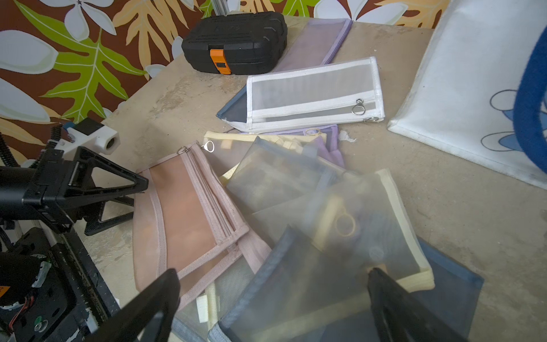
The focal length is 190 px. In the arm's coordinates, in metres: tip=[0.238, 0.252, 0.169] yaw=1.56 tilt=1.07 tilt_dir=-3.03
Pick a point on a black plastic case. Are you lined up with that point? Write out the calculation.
Black plastic case: at (251, 36)
Spot straight below the gripper: (299, 295)
Offset right in the picture ≈ -0.064 m
Offset up in the picture ≈ 0.435 m
Picture right, in the arm's axes = (cos(yaw), sin(yaw)) = (cos(1.56), sin(1.56)) = (0.011, 1.000)
Picture up, in the arm's axes = (-sin(yaw), cos(yaw)) = (-1.000, 0.011)
Move = offset right × picture right + offset up × picture up = -0.064 × (0.011, 1.000) + 0.435 × (-1.000, 0.011) = (-0.436, -0.059) m
Target = tip + move = (0.238, 0.252) + (-0.436, -0.059) = (-0.198, 0.193) m
Length of the move = √((-0.436)² + (-0.059)²) = 0.440 m
Lined up (within 0.02 m)? 0.440 ≥ 0.02, so no
